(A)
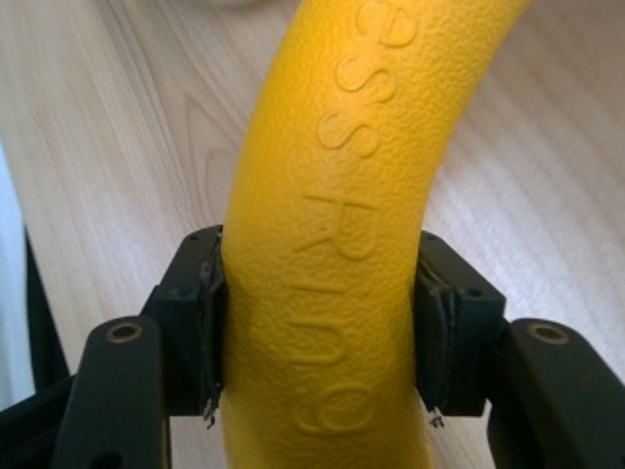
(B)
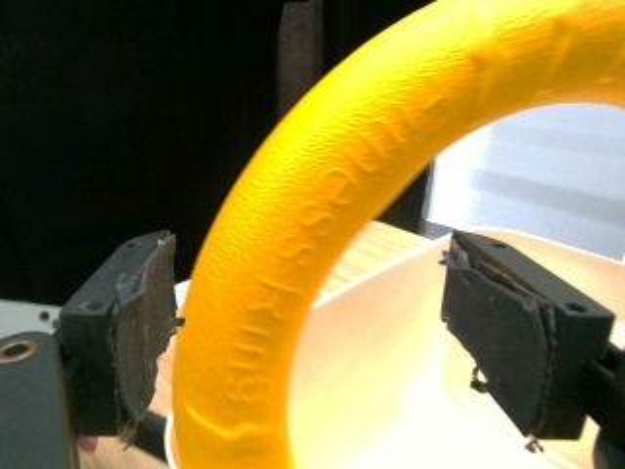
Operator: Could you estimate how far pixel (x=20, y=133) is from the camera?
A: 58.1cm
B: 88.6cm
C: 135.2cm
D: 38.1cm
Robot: B
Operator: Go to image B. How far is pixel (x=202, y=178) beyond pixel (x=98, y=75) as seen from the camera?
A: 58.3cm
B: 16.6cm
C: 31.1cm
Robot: C
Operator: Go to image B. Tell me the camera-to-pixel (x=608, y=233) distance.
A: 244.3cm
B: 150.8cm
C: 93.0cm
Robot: B
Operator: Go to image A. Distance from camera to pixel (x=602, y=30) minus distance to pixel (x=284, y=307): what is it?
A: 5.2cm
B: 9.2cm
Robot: B
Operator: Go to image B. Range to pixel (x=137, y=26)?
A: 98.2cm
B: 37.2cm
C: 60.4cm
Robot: A
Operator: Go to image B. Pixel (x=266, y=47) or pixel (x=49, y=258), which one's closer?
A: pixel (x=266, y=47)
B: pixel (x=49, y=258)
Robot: B
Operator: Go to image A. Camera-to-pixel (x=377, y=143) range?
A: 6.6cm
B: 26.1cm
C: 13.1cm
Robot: A
